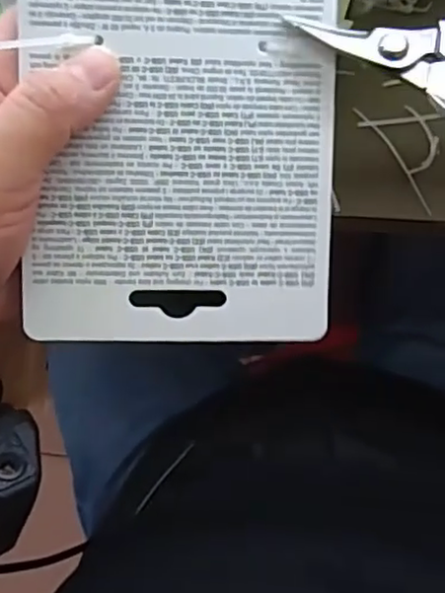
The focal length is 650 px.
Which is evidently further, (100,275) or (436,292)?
(436,292)

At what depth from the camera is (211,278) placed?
215mm

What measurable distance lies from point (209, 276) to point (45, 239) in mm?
54

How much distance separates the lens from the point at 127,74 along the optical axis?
0.197 m

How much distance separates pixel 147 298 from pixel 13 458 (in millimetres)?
68

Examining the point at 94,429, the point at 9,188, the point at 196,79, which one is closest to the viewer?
the point at 9,188

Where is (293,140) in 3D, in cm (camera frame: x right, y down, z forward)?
(2.3, -5.1, 20.9)

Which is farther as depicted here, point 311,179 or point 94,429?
point 94,429

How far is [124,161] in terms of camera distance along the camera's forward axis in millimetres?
203

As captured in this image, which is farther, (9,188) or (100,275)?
(100,275)

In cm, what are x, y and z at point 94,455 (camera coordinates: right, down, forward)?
(-10.6, 12.7, 54.5)

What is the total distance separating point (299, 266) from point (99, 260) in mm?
66

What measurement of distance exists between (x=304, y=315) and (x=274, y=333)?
0.038 feet

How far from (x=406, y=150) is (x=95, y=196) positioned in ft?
0.552

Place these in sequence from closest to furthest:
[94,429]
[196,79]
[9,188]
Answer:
1. [9,188]
2. [196,79]
3. [94,429]

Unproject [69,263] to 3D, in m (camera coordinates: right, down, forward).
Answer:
(-0.050, -0.011, 0.209)

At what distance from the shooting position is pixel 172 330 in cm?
21.8

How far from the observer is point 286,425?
392mm

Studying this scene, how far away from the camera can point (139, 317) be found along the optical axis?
216 millimetres

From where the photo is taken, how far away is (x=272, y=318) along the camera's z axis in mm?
220

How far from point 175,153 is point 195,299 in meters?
0.049

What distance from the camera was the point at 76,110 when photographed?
18.2cm

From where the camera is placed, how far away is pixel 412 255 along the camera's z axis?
58.3 centimetres
